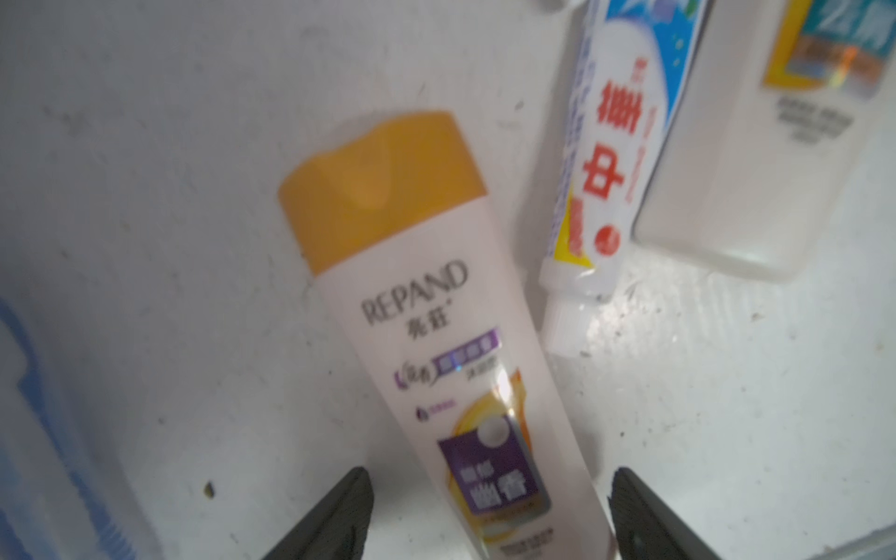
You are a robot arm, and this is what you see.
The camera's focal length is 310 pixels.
Distance of the toothpaste tube at (606, 170) from the lens? No need to be exact.
Answer:
~0.07 m
Tell me the horizontal and vertical moves to align the end effector with the toothpaste tube at (606, 170). No need to be exact.
Answer:
0.03 m right, 0.08 m up
